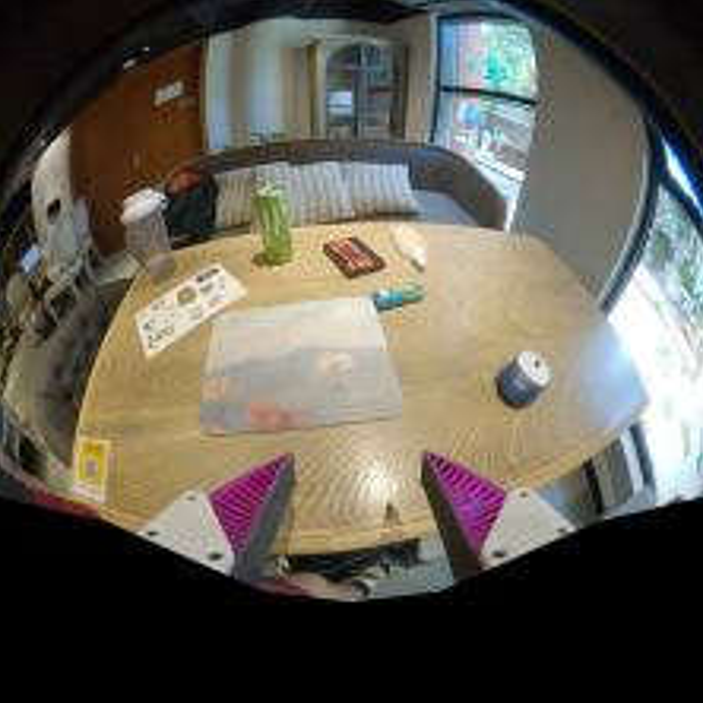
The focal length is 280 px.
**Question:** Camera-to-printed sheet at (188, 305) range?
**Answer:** Approximately 447 millimeters.

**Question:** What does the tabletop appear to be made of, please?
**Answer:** Wood, by its grain

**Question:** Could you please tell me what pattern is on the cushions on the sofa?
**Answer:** The cushions have a striped pattern.

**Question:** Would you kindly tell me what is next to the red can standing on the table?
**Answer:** The can standing on the table is actually green rather than red, and a black and orange item lies to its right.

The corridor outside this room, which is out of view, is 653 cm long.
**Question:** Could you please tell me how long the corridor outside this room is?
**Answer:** The corridor outside this room is 653 cm long.

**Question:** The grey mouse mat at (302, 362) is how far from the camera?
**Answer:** Approximately 369 millimeters.

